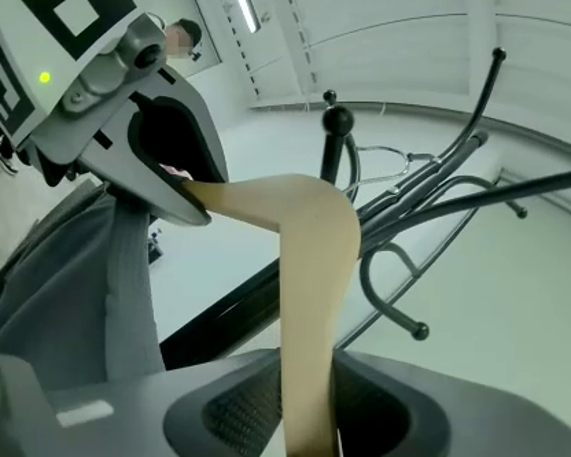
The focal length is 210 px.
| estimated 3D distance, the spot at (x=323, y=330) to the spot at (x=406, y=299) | 0.643 m. |
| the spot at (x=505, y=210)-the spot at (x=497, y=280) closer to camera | The spot at (x=497, y=280). |
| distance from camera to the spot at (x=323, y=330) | 0.093 m. |
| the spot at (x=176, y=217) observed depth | 0.142 m. |
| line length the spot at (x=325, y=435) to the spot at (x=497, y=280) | 0.824 m. |
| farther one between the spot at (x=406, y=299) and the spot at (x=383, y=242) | The spot at (x=406, y=299). |
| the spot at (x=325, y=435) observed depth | 0.066 m. |
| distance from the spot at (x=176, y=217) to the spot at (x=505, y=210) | 1.200 m. |
